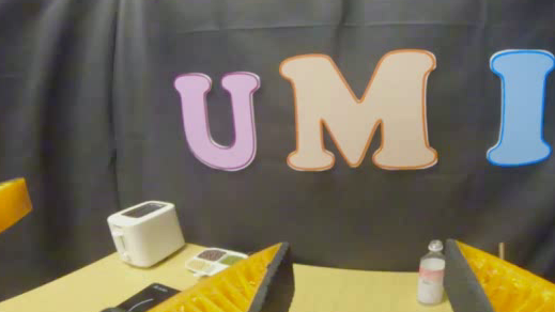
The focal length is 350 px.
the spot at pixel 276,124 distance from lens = 85 cm
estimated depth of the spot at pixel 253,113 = 85 cm
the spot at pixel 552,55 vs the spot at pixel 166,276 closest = the spot at pixel 552,55
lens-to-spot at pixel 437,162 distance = 72 cm
